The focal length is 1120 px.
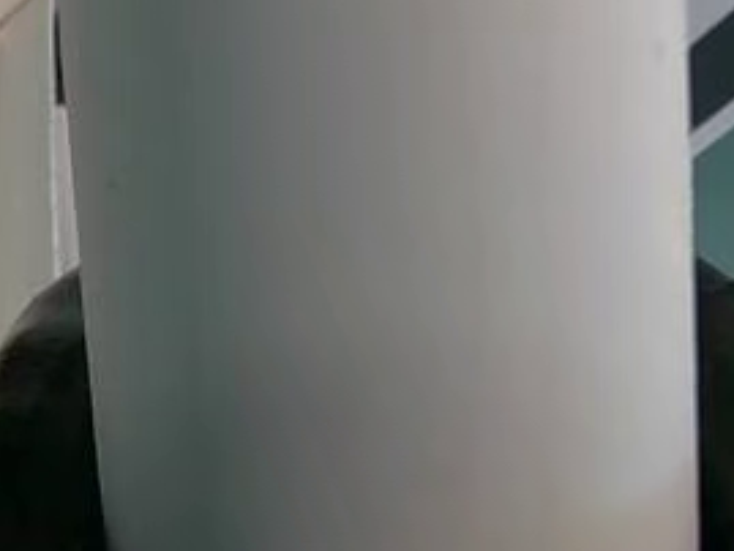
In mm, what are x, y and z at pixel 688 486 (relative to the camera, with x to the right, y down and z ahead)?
(18, 11, 64)

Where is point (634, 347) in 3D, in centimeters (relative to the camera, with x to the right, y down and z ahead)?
(1.4, 0.4, 5.9)

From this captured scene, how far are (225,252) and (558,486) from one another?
0.021 metres

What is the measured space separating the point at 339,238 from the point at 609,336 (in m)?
0.015

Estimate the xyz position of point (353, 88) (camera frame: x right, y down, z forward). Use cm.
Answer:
(-0.1, -0.9, 5.5)

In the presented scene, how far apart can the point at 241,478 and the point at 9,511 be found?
0.046ft

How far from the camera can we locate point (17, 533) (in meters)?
0.060

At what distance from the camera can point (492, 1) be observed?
55 millimetres

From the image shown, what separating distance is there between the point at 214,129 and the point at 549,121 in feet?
0.056

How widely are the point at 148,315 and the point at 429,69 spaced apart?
0.064 feet

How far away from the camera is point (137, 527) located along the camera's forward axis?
0.061 meters

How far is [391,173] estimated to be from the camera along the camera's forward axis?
56 millimetres

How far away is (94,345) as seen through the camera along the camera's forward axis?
62 mm

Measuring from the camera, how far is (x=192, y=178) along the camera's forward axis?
56 mm

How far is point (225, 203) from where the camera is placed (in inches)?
2.20

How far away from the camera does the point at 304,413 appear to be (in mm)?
57

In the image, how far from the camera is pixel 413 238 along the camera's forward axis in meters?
0.056
